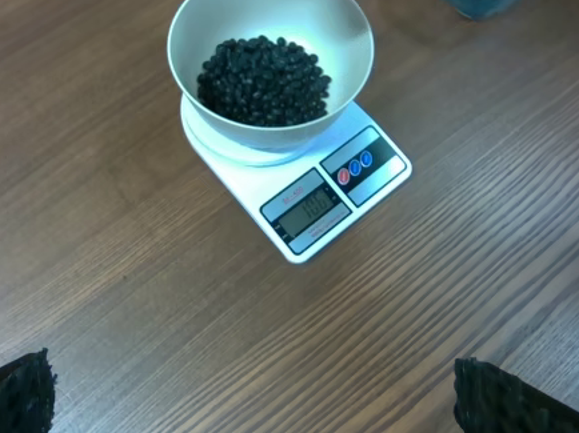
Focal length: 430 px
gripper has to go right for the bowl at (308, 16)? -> yes
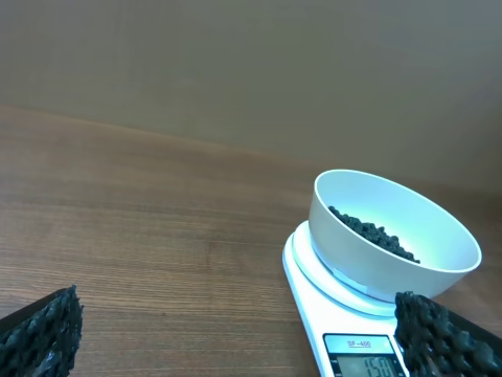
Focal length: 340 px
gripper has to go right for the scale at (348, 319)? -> yes
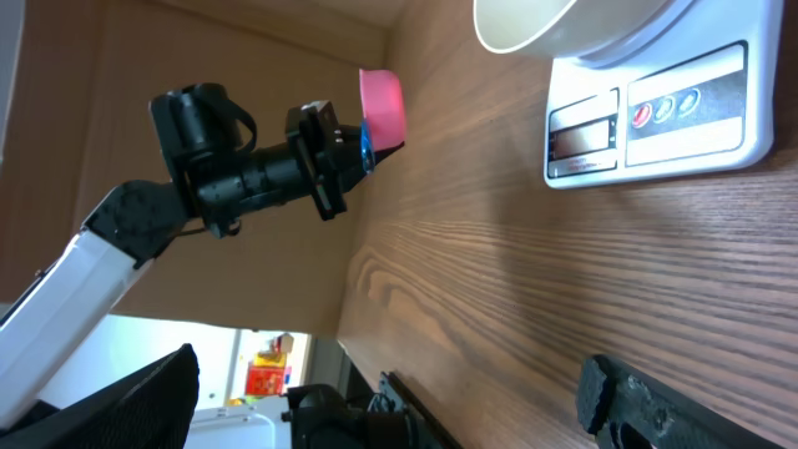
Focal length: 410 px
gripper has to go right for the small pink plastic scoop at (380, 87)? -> no
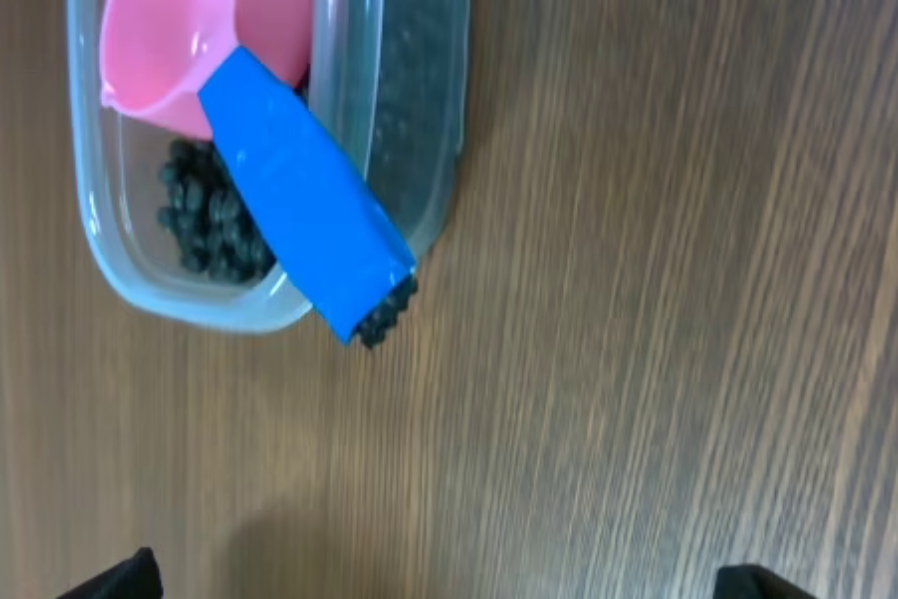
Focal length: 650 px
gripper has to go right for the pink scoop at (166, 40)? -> no
